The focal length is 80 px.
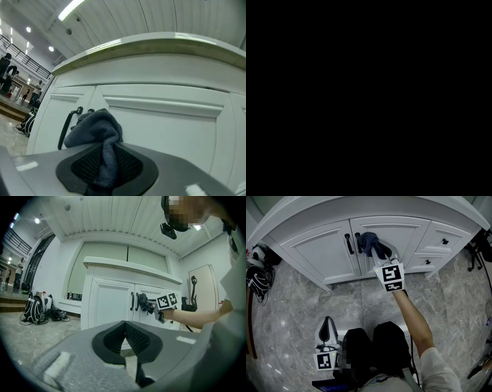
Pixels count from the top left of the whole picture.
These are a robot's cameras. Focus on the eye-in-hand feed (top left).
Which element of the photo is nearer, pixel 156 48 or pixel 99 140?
pixel 99 140

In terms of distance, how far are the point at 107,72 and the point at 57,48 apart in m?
3.181

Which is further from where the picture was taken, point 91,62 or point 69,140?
point 91,62

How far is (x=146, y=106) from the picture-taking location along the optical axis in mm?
119

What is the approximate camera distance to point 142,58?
0.173 m

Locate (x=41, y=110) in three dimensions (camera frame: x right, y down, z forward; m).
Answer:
(-0.356, 0.047, 0.214)

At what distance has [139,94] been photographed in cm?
13.0

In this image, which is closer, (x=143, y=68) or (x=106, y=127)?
(x=106, y=127)

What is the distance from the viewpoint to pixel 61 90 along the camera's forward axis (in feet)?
0.718

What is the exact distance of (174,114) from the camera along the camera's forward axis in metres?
0.104

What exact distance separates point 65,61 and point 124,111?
0.348 meters

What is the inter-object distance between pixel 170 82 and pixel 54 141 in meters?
0.294

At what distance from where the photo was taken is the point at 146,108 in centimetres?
11.9

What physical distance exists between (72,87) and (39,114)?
0.735ft

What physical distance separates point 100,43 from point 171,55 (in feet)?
8.490

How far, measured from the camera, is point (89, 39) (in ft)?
6.186

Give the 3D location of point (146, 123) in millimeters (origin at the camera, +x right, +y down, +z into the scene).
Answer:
(35, 38, 108)

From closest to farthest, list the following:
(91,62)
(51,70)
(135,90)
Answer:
(135,90) < (91,62) < (51,70)

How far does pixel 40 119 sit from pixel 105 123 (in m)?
0.322

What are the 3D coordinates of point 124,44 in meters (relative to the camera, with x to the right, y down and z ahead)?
(0.008, -0.132, 0.168)

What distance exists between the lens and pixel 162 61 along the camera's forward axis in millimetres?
153

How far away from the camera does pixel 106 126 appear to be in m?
0.099

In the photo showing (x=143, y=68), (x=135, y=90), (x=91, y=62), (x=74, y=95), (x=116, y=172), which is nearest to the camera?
(x=116, y=172)
